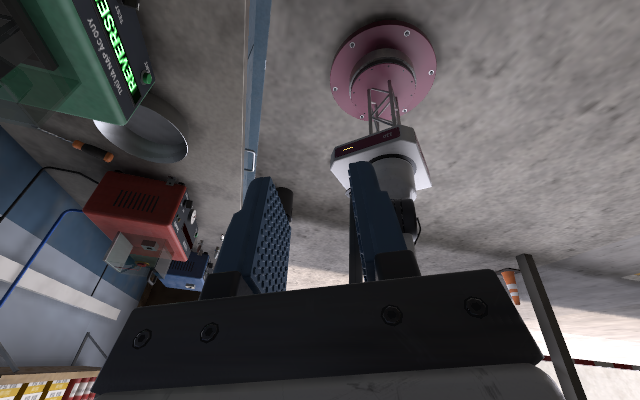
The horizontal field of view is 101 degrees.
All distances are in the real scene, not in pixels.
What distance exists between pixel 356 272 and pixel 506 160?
1663mm

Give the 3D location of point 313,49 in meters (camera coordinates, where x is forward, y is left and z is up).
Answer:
(1.367, 0.034, 0.779)

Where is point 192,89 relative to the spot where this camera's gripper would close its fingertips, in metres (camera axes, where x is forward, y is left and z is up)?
(0.498, 0.302, 0.263)

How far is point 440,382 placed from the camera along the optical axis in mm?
48

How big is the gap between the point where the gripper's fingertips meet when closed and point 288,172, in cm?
213.8

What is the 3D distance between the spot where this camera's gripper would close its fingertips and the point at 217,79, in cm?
59.3

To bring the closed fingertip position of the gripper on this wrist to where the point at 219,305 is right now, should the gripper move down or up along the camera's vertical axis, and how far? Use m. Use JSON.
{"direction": "down", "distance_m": 0.028}

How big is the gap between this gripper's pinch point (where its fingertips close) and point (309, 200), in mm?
2457

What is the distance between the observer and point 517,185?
2.175 meters

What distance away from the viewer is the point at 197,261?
150.5 centimetres

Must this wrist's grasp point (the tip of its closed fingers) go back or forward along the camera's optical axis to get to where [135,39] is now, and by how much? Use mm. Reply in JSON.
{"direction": "forward", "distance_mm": 358}

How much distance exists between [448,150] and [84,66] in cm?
197.5

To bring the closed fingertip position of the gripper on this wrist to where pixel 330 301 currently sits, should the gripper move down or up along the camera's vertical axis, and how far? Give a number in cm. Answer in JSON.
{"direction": "down", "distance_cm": 2.5}

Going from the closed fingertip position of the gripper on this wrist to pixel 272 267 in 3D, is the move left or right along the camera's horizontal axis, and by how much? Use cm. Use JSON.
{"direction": "left", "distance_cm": 1.7}

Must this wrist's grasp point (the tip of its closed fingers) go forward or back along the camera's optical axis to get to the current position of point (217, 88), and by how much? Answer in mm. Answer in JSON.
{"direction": "forward", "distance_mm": 491}

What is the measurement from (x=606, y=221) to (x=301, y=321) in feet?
12.167

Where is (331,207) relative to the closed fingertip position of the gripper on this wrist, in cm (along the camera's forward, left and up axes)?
(253.7, -11.8, -7.6)

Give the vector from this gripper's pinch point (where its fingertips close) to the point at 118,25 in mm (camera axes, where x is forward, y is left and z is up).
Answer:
(307, 333, 289)

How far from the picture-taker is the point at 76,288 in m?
1.286

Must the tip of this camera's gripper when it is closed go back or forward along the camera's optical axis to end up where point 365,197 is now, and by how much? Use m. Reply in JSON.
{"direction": "back", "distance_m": 0.034}
